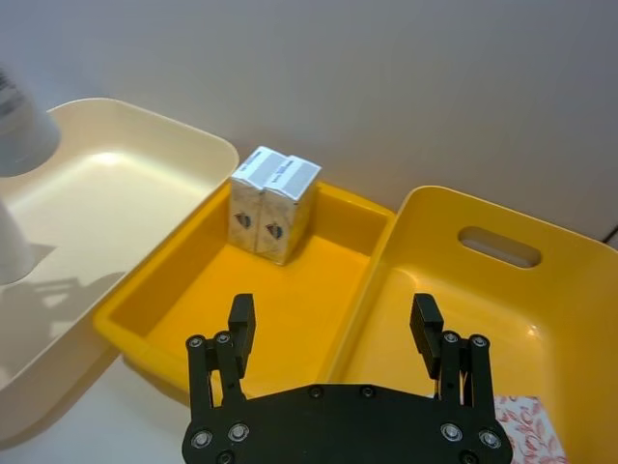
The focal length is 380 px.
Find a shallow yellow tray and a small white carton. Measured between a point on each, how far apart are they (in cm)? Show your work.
Shallow yellow tray: at (546, 308), depth ≈ 38.8 cm
Small white carton: at (288, 197), depth ≈ 34.8 cm
Offset across the image ≈ 28.6 cm
Depth offset = 38.8 - 34.8 = 4.0 cm
Straight-line distance = √(offset across the image² + depth offset²) = √(28.6² + 4.0²) = 28.9 cm
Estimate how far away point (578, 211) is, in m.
0.33
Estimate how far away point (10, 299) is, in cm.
36.1
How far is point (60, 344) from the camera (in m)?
0.26
